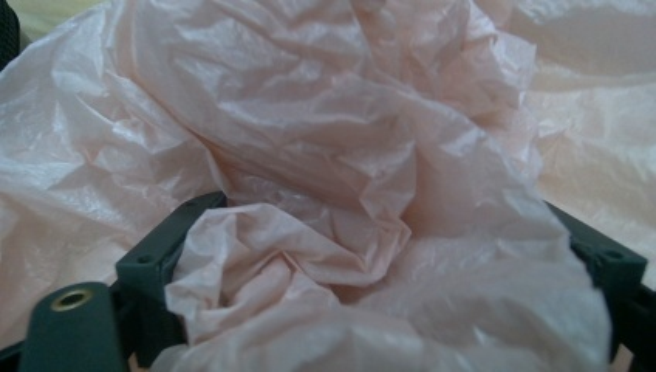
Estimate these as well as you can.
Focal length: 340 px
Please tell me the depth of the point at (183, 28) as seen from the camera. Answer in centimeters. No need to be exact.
8 centimeters.
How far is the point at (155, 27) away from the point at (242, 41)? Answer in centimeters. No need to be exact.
2 centimeters.
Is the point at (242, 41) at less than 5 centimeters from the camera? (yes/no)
No.
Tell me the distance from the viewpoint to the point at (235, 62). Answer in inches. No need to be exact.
3 inches.
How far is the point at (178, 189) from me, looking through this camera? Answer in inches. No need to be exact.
4 inches.
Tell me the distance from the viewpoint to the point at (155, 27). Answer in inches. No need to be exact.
3 inches.
